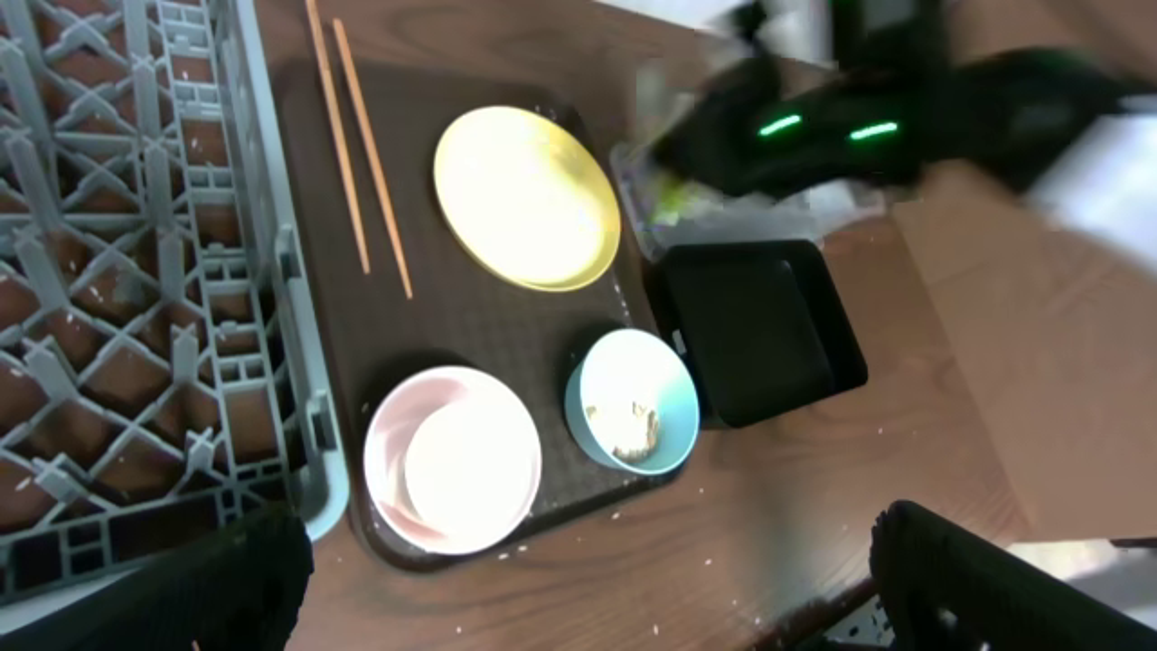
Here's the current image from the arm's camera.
Query: Could you tell me whether the yellow plate would fit into a gap 28 cm wide?
Result: yes
Query: For a two-finger grasp, how wide is the light blue bowl? No need to be exact.
Result: That'd be about 12 cm.
Query: I want to know how far the black tray near (483, 324) is from the light blue bowl near (633, 367). No need to be exact.
Result: I get 14 cm.
